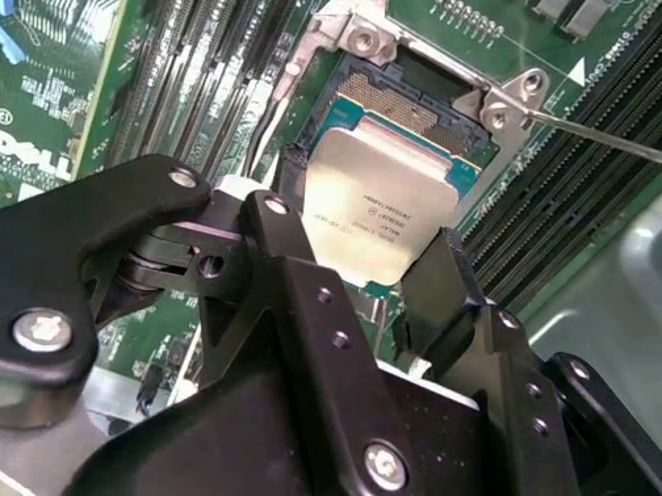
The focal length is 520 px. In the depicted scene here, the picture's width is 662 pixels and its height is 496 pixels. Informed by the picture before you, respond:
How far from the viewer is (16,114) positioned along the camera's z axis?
160 mm

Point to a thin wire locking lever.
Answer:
(621, 143)

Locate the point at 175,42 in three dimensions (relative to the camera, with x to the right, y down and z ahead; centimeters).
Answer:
(-4.4, -5.8, 14.5)

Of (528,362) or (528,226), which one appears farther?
(528,226)

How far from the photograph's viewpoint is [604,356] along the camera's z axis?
17.3 cm

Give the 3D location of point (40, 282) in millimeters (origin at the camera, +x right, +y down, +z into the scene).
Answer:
(-38, 5, 68)

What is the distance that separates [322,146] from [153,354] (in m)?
0.134

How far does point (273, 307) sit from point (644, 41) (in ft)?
0.424

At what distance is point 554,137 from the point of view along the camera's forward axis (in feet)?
0.527

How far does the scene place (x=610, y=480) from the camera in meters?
0.099

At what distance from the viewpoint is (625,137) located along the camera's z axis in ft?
0.534

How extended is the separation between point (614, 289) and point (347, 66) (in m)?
0.119

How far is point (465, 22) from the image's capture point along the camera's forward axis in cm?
14.4

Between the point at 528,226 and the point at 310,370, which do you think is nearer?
the point at 310,370

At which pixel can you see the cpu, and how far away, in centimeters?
[385,201], 14.8 centimeters

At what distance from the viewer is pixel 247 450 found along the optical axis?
0.206ft

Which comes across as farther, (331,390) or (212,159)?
(212,159)

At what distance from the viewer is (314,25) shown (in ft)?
0.467

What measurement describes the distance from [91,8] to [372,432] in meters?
0.138
